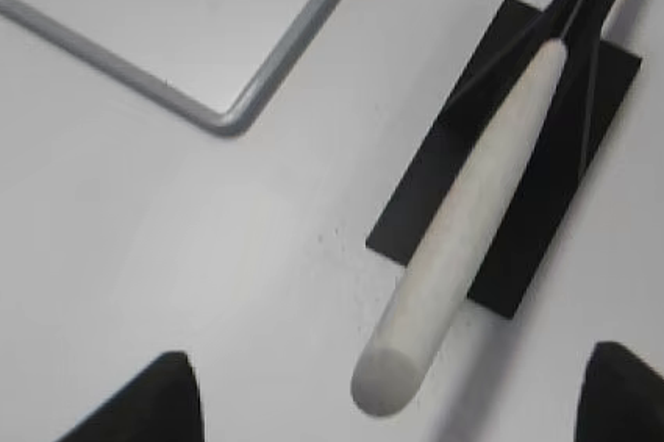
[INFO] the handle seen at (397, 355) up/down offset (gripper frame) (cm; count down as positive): 4.0
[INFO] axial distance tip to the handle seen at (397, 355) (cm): 7.8
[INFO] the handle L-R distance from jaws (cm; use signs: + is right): 0.2
